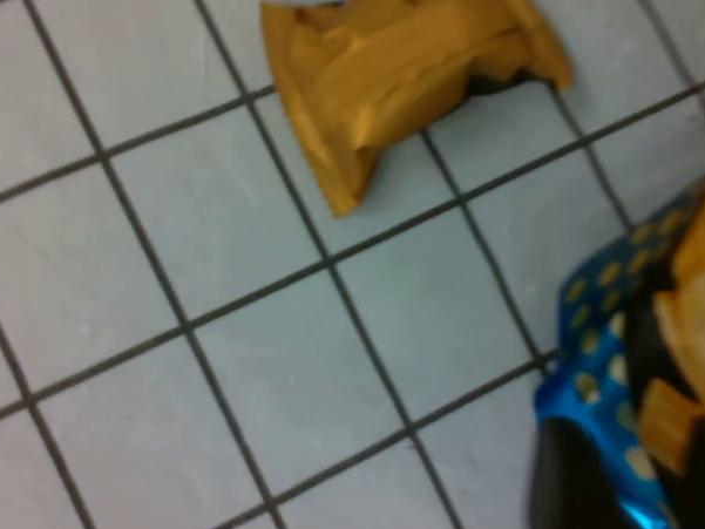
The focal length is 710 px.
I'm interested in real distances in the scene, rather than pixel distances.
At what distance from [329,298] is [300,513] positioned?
0.053m

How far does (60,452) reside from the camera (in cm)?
16.7

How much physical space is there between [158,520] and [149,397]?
29 mm

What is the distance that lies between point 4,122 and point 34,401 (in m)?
0.068

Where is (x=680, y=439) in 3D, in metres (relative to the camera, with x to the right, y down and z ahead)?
(0.059, 0.032, 0.128)

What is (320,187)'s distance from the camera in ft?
0.601

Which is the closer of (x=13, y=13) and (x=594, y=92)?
(x=13, y=13)

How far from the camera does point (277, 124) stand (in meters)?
0.186

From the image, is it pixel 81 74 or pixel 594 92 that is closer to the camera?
pixel 81 74

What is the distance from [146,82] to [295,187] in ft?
0.149

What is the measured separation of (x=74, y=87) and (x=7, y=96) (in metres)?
0.016

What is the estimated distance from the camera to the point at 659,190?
19.9 cm

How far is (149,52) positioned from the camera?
183mm

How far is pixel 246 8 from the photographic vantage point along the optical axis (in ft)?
0.620

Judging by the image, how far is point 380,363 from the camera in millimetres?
181

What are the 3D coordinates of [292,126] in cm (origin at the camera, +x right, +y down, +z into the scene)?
(-1.5, -3.5, 18.2)

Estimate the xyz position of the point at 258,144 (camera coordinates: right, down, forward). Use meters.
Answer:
(-0.024, -0.031, 0.184)

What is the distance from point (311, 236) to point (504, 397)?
0.065 meters

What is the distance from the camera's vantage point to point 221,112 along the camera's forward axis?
18.4cm

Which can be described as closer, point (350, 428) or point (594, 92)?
point (350, 428)

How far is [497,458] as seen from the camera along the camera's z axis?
18.2 cm
